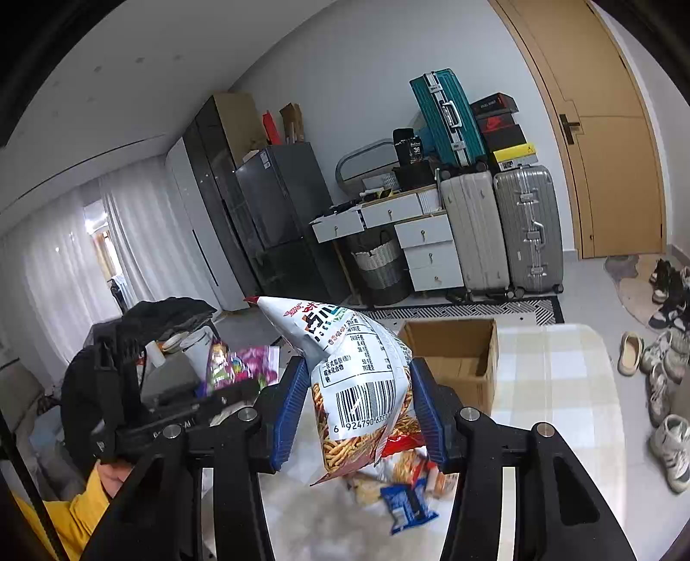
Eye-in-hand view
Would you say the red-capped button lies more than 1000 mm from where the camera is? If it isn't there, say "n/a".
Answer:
n/a
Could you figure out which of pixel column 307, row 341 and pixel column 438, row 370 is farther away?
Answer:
pixel column 438, row 370
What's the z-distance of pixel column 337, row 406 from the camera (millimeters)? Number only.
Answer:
100
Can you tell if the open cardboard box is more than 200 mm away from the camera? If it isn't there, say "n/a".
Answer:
Yes.
